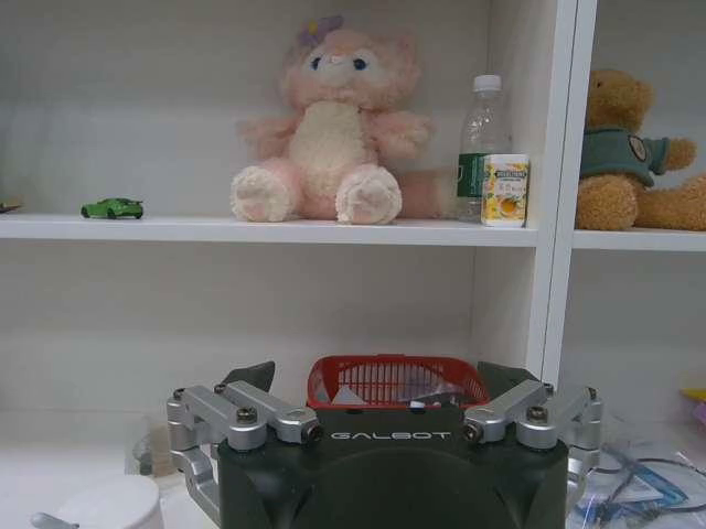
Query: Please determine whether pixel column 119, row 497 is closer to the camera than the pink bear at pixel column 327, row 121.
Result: yes
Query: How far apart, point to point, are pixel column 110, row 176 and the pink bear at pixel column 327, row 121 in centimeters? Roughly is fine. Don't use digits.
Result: thirty-eight centimetres
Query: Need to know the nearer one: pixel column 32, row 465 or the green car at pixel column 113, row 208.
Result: the green car at pixel column 113, row 208
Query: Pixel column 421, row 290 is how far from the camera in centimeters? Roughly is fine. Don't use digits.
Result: seventy-two centimetres
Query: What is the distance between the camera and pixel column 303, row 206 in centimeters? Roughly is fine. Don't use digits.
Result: fifty-five centimetres
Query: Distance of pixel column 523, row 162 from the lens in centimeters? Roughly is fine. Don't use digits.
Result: forty-seven centimetres
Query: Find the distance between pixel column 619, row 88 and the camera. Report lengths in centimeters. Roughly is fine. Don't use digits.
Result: fifty-five centimetres
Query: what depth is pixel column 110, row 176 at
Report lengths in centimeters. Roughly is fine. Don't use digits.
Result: sixty-nine centimetres
